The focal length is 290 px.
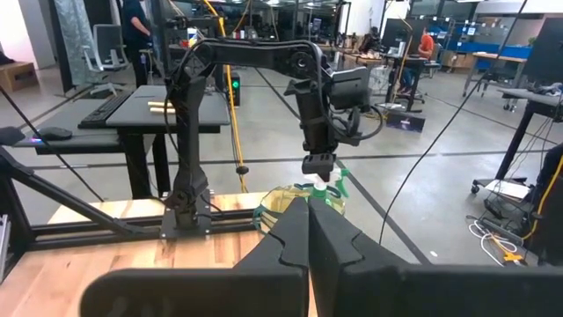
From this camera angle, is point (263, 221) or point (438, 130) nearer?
point (263, 221)

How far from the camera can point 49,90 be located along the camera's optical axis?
4610 mm

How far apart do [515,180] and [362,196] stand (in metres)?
1.59

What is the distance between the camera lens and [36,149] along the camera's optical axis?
102.8cm

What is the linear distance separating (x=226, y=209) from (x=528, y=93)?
2.71 m

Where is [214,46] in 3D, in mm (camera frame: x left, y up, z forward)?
(120, 212, 527)

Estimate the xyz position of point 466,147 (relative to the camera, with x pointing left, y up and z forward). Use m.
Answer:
(-2.518, 0.172, 3.782)

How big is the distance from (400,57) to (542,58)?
222.6cm

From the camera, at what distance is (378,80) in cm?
535.5

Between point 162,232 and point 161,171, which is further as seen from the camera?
point 161,171

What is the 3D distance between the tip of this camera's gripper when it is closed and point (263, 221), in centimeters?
57.7

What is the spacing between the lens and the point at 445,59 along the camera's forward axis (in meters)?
6.81

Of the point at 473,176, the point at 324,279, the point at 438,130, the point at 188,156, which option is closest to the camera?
the point at 324,279

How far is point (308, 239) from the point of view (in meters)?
0.07

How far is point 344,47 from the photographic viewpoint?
19.012ft

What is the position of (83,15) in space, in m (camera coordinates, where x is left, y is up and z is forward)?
(2.779, 2.056, 3.997)

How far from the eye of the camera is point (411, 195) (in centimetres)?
265.9

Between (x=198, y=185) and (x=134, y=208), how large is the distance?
0.27m

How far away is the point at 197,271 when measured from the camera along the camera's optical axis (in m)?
0.04

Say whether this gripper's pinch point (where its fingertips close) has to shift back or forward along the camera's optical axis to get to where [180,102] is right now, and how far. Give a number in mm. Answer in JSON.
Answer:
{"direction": "forward", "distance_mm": 474}

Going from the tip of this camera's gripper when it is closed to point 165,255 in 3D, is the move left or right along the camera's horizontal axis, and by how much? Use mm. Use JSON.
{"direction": "left", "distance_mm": 282}

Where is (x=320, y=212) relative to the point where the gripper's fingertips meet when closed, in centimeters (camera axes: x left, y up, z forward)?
(-0.2, 0.2, -2.1)

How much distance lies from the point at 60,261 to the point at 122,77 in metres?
4.88

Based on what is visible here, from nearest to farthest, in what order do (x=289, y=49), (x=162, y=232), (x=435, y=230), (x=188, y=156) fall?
1. (x=289, y=49)
2. (x=188, y=156)
3. (x=162, y=232)
4. (x=435, y=230)

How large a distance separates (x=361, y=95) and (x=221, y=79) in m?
1.18

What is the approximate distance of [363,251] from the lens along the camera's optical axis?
2.53 inches

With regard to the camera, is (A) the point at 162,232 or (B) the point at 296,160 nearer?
(A) the point at 162,232
